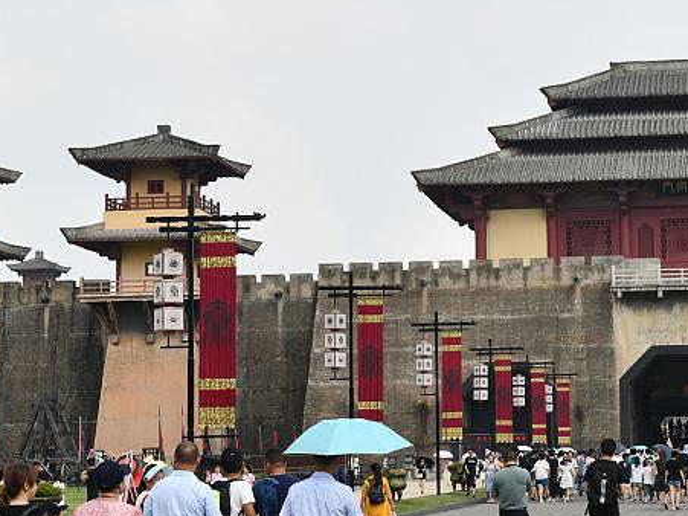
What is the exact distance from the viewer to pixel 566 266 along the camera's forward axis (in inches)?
2315

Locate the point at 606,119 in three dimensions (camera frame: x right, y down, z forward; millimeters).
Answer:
(9745, -5136, 63064)

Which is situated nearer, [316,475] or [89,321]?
[316,475]

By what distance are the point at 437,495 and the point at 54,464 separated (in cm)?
1622

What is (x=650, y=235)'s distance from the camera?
61023mm

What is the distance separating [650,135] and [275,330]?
15.2 m

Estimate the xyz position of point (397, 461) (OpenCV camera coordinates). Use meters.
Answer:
(1.87, 7.10, 59.60)

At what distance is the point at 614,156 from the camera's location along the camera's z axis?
199ft

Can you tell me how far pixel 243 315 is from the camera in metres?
61.9

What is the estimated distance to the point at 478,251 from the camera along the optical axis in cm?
6275

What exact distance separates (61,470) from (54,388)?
316 inches

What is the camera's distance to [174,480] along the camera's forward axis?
10.7 meters

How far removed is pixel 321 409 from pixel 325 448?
47.2m

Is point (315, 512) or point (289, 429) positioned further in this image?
point (289, 429)

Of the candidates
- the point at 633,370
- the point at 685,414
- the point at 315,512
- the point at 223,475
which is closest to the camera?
the point at 315,512

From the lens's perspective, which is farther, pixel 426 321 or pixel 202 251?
pixel 426 321

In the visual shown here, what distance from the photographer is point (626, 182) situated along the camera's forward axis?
59.3 meters

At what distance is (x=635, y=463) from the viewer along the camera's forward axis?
43.7m

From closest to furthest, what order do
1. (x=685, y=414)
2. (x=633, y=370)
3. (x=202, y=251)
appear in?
(x=202, y=251) → (x=633, y=370) → (x=685, y=414)

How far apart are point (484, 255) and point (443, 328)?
758 cm

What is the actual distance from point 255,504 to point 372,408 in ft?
113

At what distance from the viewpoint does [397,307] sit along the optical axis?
199 feet

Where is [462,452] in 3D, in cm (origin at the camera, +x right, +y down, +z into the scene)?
(382, 625, 5471)
